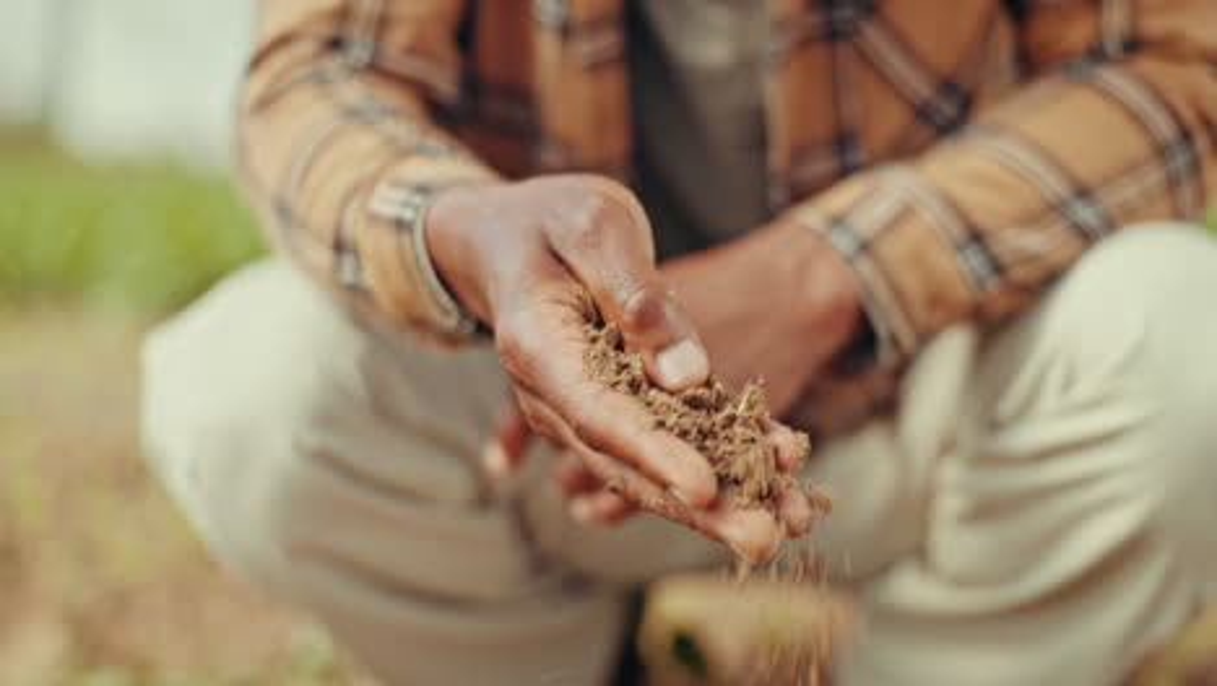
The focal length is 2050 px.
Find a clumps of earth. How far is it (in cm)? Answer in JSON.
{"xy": [706, 422], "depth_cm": 79.1}
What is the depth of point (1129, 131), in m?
1.040
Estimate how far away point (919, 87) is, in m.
1.086
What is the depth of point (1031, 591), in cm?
102.4
